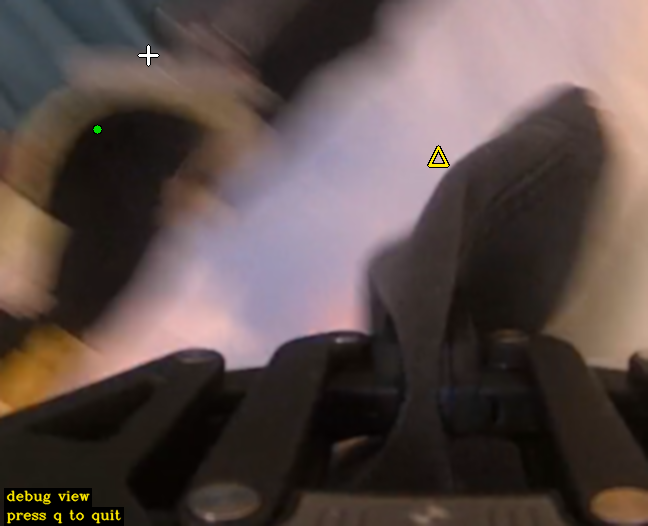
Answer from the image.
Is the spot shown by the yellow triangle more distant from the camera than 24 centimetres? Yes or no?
yes
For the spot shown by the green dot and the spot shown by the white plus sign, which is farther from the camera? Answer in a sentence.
The spot shown by the white plus sign is farther.
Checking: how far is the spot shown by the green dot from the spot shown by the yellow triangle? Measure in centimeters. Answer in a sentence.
It comes to 76.9 centimetres.
